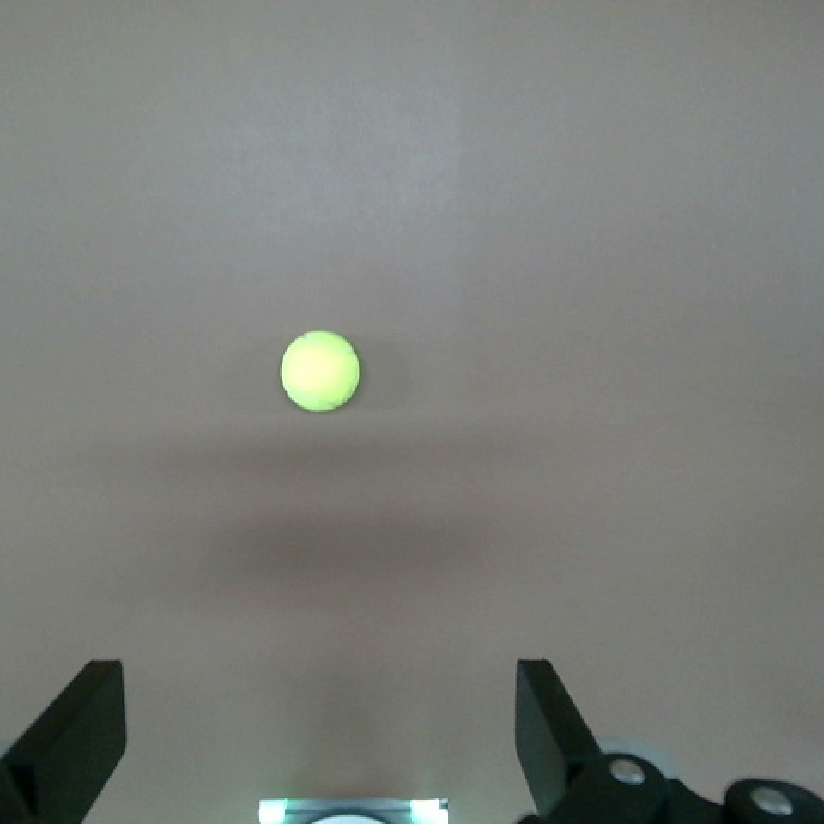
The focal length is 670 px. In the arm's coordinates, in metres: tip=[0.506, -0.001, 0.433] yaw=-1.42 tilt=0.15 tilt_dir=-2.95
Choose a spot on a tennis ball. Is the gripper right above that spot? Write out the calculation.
Tennis ball: pixel (321, 369)
Spot straight below the gripper: (348, 382)
Error right in the image ≈ -0.021 m
Error up in the image ≈ 0.011 m
Image right, in the arm's axes = (cos(yaw), sin(yaw)) = (cos(-1.42), sin(-1.42)) = (0.150, -0.989)
Image up, in the arm's axes = (-sin(yaw), cos(yaw)) = (0.989, 0.150)
Move = error right * image right + error up * image up = -0.021 * (0.150, -0.989) + 0.011 * (0.989, 0.150) = (0.008, 0.022) m
Target = tip + move = (0.506, -0.001) + (0.008, 0.022) = (0.514, 0.021) m
Length of the move = sqrt(0.008^2 + 0.022^2) = 0.023 m
Lined up (within 0.02 m)? 0.023 >= 0.02, so no
